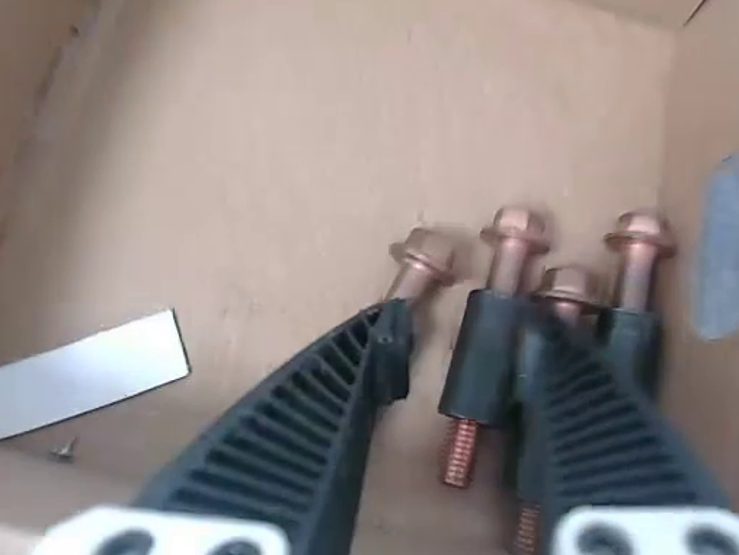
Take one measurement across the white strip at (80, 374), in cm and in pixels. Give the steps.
Actual size ≈ 1.8 cm
Edges: (69, 343), (93, 411)
Apparent size = √((93 − 69)² + (411 − 343)²) = 72 px
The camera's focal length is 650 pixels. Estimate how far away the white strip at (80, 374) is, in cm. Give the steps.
Distance from the camera = focal length × actual size ÷ apparent size = 650 × 1.8 ÷ 72 = 16.2 cm
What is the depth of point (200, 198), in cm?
18.4
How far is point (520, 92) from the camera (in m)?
0.211
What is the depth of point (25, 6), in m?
0.159
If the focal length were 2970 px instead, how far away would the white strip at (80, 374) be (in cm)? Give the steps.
Distance from the camera = focal length × actual size ÷ apparent size = 2970 × 1.8 ÷ 72 = 74.2 cm
